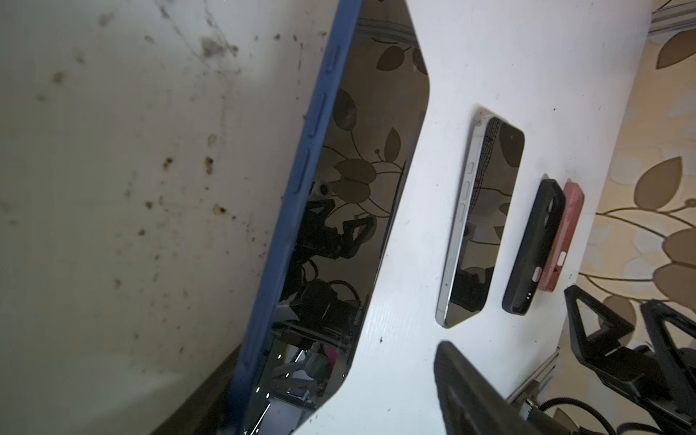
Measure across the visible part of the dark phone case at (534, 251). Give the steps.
True size ≈ 15.5 cm
Edge pixels: (514, 313), (557, 182)
Size in the image = √((557 - 514)² + (313 - 182)²) = 138 px
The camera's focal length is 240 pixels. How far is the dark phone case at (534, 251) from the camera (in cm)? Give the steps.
Depth = focal length · true size / size in the image = 240 · 15.5 / 138 = 27.0 cm
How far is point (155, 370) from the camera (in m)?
0.078
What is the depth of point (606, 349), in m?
0.292
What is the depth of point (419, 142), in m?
0.133
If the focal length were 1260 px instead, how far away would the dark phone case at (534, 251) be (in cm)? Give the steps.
Depth = focal length · true size / size in the image = 1260 · 15.5 / 138 = 141.5 cm
